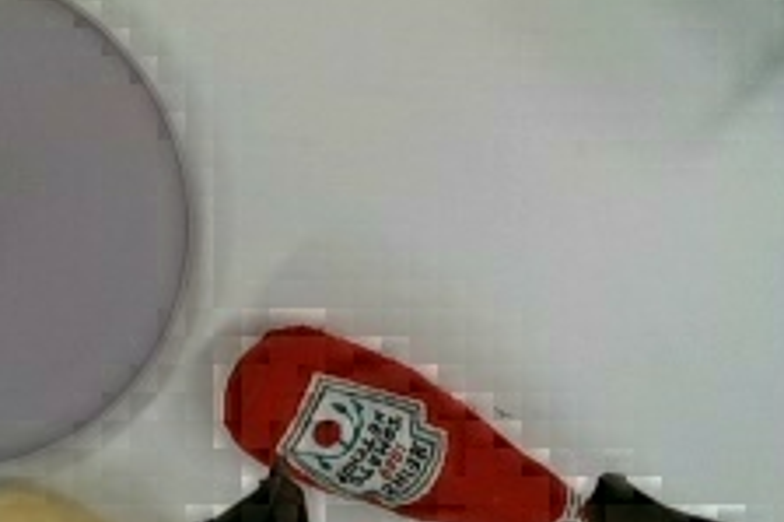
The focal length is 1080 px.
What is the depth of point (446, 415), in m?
0.50
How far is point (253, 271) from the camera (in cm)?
54.7
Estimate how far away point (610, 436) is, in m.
0.54
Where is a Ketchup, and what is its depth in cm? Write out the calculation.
Position in the image: (397, 450)
Edges: (390, 511), (439, 387)
Apparent span = √((439 − 390)² + (511 − 387)²) = 133 px
True span ≈ 6.2 cm
Depth = focal length × true span / apparent span = 1080 × 6.2 / 133 = 50.3 cm
